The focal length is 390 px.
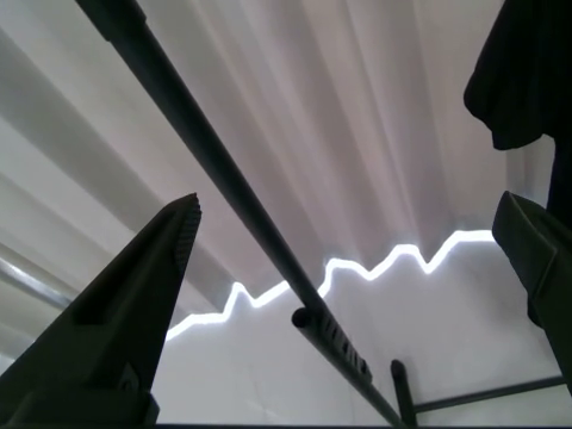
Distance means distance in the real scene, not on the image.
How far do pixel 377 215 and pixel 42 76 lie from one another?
0.836 metres

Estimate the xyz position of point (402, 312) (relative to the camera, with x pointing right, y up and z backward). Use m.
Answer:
(0.350, -0.296, -1.136)

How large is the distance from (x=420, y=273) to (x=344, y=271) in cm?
24.3

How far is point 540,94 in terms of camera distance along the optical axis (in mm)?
391

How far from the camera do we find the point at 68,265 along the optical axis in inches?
47.19

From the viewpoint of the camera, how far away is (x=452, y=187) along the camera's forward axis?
3.364 ft

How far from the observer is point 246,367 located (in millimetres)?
1226

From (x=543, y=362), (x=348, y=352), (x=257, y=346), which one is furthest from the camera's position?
(x=257, y=346)

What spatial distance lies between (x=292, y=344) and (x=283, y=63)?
0.837 m

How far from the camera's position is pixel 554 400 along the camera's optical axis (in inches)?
34.56

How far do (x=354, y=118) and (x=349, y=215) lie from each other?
0.335 meters

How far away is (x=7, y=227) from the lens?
1.049m

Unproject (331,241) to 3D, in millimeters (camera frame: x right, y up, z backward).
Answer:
(145, -84, -1195)

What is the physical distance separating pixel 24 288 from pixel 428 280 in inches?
50.46

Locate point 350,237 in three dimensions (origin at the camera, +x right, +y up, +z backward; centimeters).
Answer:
(20.4, -7.3, -119.3)

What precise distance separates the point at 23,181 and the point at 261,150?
55.1cm

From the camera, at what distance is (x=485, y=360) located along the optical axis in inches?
38.76

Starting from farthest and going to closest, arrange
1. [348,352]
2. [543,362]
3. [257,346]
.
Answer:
[257,346], [543,362], [348,352]

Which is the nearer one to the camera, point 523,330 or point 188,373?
point 523,330

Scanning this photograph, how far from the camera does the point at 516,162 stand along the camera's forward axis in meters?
0.959

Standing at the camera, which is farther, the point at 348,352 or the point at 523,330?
the point at 523,330

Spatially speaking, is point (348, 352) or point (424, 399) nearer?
point (348, 352)

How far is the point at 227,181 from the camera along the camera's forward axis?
0.957 feet
